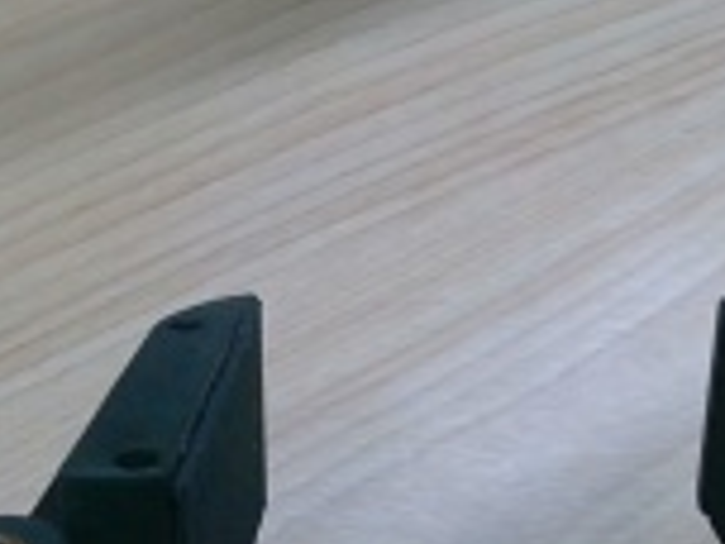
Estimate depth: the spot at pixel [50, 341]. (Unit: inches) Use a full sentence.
The distance between the lens and the spot at pixel [50, 341] is 6.4 in.
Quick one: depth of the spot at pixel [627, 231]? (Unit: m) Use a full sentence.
Relative to the camera, the spot at pixel [627, 231] sits at a depth of 0.174 m.
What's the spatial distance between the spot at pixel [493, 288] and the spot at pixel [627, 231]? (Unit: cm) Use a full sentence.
In the real scene, the spot at pixel [493, 288] and the spot at pixel [627, 231] are separated by 2.6 cm, point to point.
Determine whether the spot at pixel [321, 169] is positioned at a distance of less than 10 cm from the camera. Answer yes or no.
No.
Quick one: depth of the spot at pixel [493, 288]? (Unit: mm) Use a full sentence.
In this image, the depth of the spot at pixel [493, 288] is roughly 167 mm.
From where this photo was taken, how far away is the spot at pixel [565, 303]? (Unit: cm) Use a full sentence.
Along the camera's viewing axis, the spot at pixel [565, 303] is 16.5 cm out.
